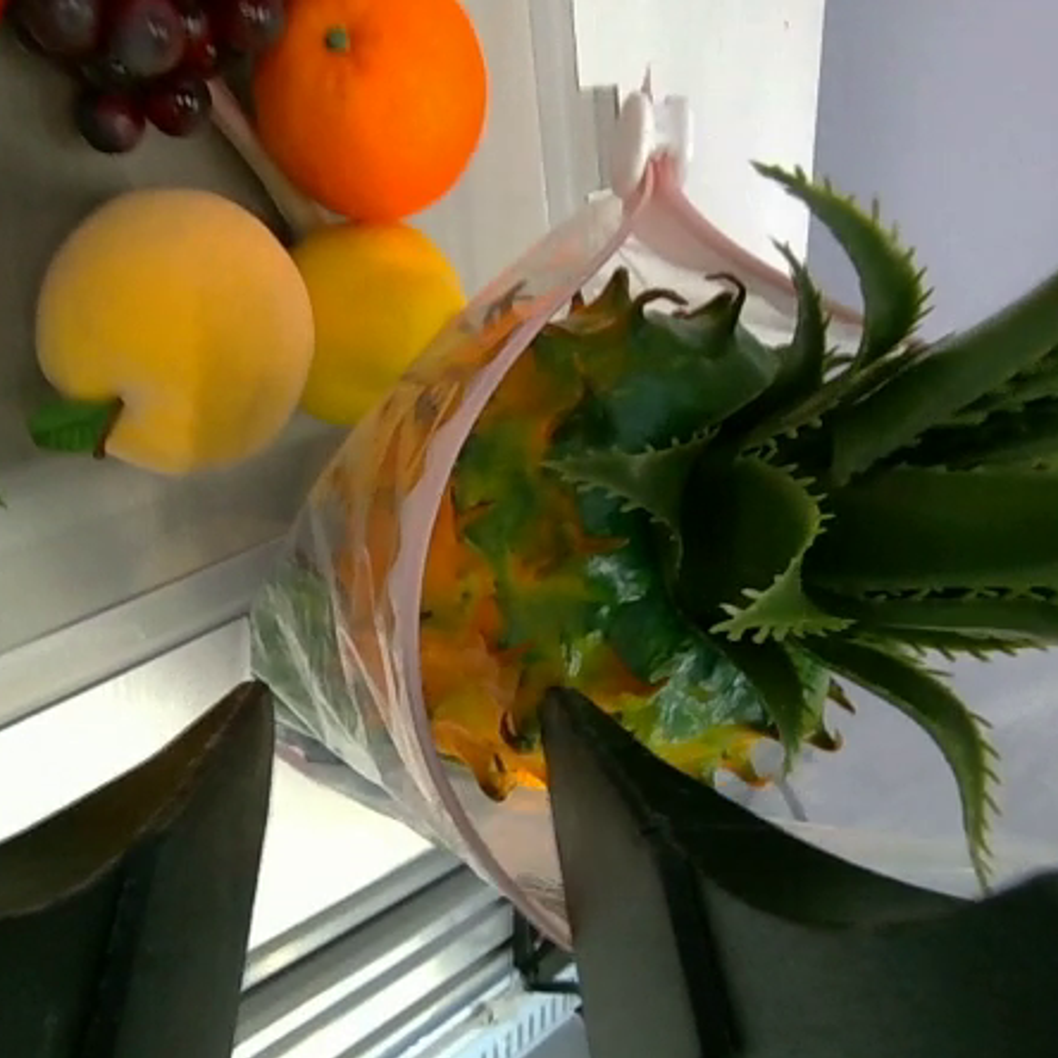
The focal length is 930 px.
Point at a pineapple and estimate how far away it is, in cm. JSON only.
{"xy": [699, 523], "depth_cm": 13.6}
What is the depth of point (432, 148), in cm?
29.6
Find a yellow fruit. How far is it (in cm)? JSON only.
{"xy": [175, 308], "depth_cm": 24.2}
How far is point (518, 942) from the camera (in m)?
0.53
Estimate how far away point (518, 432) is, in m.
0.15
